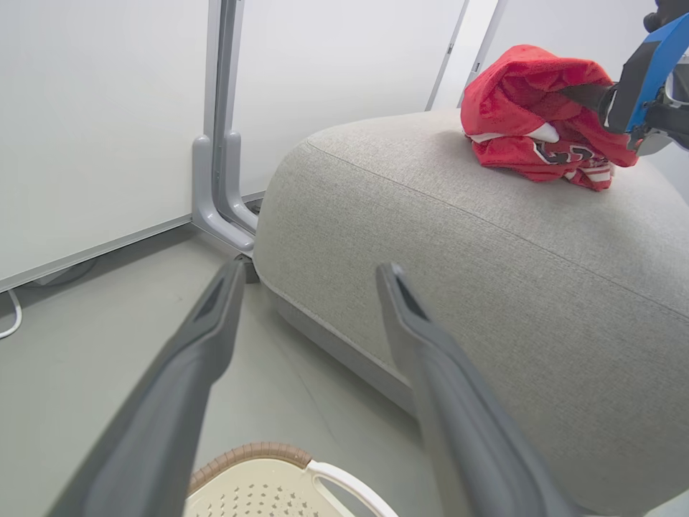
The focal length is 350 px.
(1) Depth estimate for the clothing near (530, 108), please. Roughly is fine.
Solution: 35 centimeters
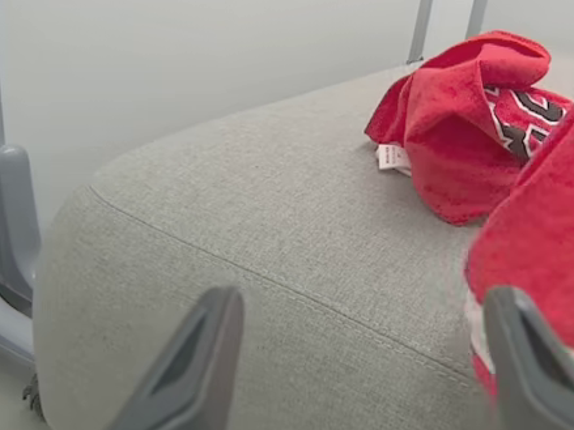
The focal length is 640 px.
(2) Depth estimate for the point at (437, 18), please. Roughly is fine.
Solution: 147 centimeters
